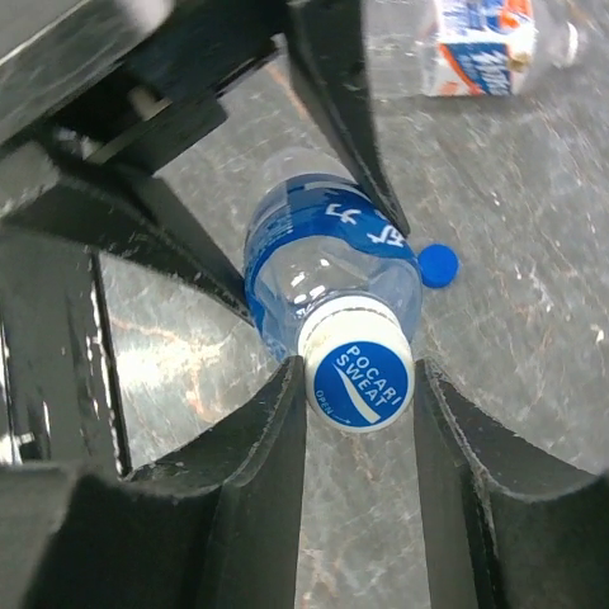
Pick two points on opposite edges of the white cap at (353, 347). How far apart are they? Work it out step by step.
True size ≈ 3.8 cm
Endpoints: (342, 296), (371, 431)
Size in the image = √((371 - 342)² + (431 - 296)²) = 138 px
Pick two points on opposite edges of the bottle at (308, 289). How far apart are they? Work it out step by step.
True size ≈ 5.8 cm
Endpoints: (246, 289), (420, 289)
Size in the image = 420 - 246 = 174 px
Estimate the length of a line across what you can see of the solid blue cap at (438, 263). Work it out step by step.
True size ≈ 3.1 cm
Endpoints: (434, 243), (444, 285)
Size in the image = √((444 - 434)² + (285 - 243)²) = 43 px
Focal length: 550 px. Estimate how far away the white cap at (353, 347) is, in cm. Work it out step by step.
Distance = focal length × true size / size in the image = 550 × 3.8 / 138 = 15.1 cm
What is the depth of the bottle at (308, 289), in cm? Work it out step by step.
Distance = focal length × true size / size in the image = 550 × 5.8 / 174 = 18.3 cm
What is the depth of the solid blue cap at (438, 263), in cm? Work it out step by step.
Distance = focal length × true size / size in the image = 550 × 3.1 / 43 = 39.7 cm
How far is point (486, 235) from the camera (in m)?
0.409
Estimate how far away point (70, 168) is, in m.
0.136
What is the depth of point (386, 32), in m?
0.379
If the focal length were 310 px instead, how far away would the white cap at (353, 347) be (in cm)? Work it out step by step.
Distance = focal length × true size / size in the image = 310 × 3.8 / 138 = 8.5 cm
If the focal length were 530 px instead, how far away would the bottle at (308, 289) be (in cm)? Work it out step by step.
Distance = focal length × true size / size in the image = 530 × 5.8 / 174 = 17.7 cm
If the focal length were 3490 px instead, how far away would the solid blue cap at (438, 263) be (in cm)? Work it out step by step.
Distance = focal length × true size / size in the image = 3490 × 3.1 / 43 = 251.6 cm
